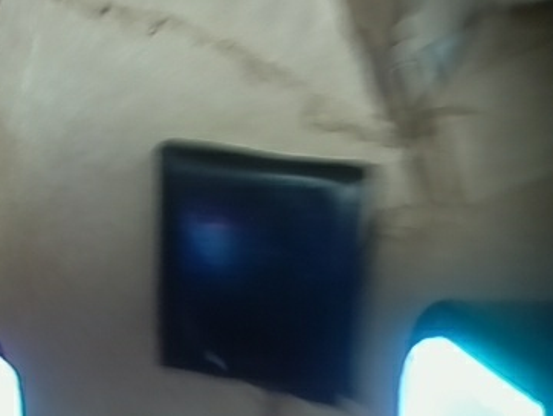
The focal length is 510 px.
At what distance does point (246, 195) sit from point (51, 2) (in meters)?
0.06

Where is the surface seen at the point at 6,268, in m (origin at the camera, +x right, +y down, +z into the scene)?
(-0.063, 0.015, 0.112)

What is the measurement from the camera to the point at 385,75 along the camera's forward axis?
117 millimetres

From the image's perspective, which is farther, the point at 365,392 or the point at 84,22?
the point at 365,392

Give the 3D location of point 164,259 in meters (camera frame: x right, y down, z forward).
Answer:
(-0.022, 0.010, 0.098)

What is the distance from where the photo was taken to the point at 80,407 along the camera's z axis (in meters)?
0.12

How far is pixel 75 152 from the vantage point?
0.11 m

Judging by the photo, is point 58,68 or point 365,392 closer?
point 58,68

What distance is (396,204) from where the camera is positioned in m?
0.12

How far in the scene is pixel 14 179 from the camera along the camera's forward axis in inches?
4.29

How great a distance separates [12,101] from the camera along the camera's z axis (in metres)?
0.11

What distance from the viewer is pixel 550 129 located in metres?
0.12

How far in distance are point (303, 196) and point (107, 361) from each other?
6.4 centimetres

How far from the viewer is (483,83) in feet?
0.39

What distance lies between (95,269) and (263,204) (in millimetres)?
47

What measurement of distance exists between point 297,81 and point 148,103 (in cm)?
3.4

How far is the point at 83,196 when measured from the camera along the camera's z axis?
11.2cm

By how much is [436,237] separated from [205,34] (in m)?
0.07

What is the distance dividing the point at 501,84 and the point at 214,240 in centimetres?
7.5

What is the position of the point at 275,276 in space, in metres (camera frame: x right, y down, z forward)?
(0.000, 0.013, 0.098)
